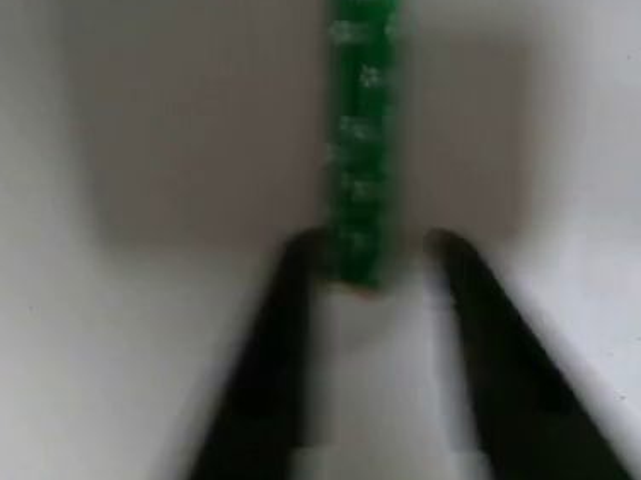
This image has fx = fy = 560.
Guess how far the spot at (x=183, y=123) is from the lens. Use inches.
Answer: 5.5
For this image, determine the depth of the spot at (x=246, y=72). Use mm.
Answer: 136
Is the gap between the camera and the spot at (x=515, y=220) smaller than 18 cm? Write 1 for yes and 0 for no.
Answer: 1
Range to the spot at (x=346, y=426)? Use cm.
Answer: 16.4
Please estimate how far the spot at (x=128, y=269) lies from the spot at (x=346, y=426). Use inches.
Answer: 3.0
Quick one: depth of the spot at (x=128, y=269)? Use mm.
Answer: 152
